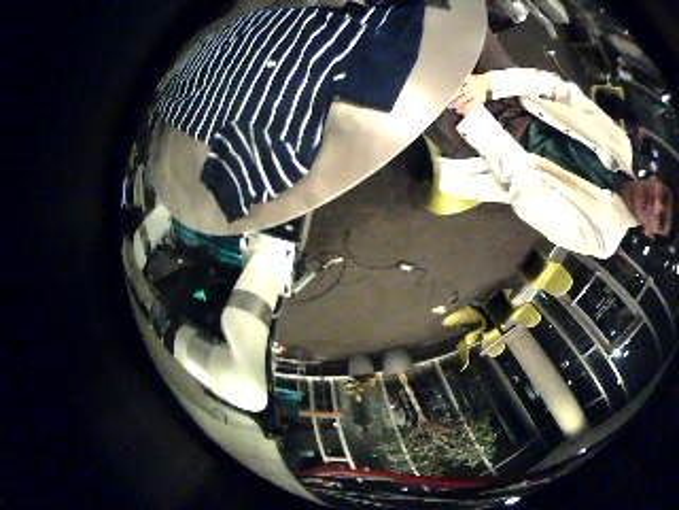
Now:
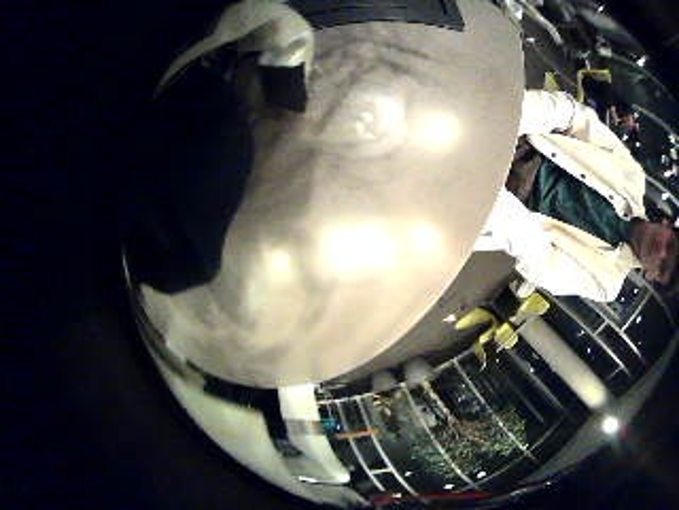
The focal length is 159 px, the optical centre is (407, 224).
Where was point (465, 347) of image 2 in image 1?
[450, 349]
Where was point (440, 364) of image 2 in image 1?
[421, 360]
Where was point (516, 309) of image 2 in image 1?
[508, 317]
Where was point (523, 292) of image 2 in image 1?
[517, 300]
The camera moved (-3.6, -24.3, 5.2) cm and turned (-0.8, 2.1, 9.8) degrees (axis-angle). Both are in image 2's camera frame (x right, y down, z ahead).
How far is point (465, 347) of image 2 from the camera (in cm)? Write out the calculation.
Match in image 1: (450, 349)
Lens distortion: too large to triangulate
Depth ≈ 282.8 cm
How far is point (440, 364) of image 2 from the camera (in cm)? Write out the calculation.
Match in image 1: (421, 360)
Lens distortion: too large to triangulate
Depth ≈ 267.3 cm
